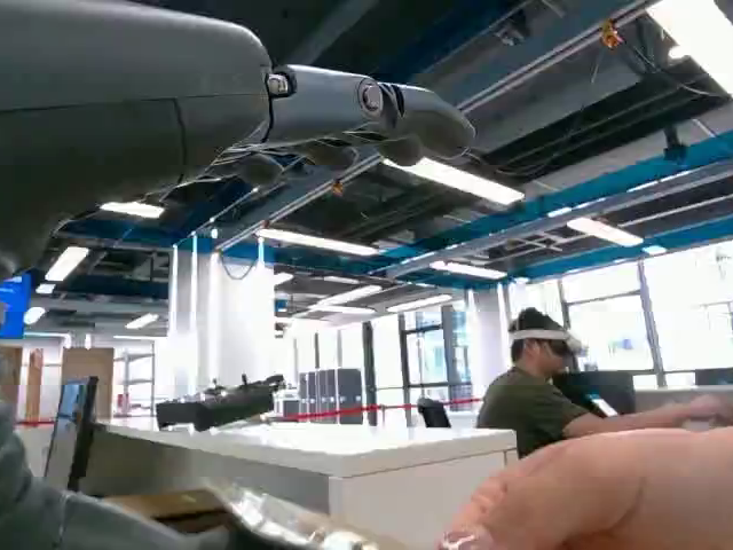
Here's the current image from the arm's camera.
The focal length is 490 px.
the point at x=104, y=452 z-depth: 1.3 m
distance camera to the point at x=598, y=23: 2.2 m
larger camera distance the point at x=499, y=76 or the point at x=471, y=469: the point at x=499, y=76
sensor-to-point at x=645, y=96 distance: 3.1 m
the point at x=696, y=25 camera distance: 2.2 m
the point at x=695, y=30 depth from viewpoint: 2.2 m
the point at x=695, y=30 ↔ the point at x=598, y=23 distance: 0.4 m
